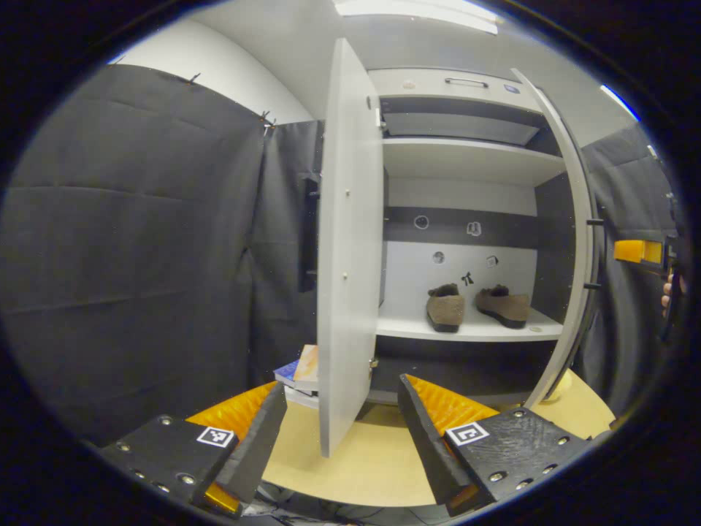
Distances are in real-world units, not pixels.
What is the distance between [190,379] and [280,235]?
93.1 centimetres

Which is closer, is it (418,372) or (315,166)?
(418,372)

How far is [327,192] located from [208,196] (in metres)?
0.934

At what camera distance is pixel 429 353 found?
804mm

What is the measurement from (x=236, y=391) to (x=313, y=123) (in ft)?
6.063

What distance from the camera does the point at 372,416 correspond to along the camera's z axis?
1.959ft

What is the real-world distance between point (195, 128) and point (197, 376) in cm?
128.9

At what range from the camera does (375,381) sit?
0.658 metres

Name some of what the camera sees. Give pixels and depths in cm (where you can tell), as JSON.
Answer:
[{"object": "worktop", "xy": [348, 461]}, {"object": "shoe cabinet", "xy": [461, 156], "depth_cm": 51.3}]

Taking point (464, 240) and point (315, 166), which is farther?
point (315, 166)

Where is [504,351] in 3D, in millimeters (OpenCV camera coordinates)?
(606, 381, 701)

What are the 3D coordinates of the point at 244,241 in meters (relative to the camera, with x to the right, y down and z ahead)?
(-0.559, -0.132, 1.145)

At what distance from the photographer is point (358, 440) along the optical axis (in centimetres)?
48.6

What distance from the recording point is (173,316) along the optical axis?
27.96 inches

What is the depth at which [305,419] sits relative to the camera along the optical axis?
0.605 m

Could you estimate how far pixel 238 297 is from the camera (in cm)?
108.5

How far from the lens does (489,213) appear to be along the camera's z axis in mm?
672

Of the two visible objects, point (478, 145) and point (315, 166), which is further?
point (315, 166)
